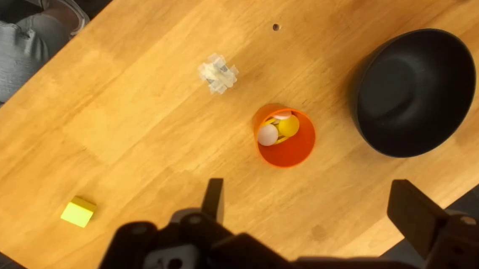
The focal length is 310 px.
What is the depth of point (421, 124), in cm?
45.9
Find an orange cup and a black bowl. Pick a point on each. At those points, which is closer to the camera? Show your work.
Orange cup: pixel (290, 151), depth ≈ 41.2 cm
Black bowl: pixel (416, 92), depth ≈ 46.3 cm
Depths: 41.2 < 46.3
Closer: orange cup
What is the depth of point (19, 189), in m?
0.441
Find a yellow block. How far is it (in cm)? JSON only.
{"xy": [78, 211], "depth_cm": 43.8}
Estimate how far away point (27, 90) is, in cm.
39.7
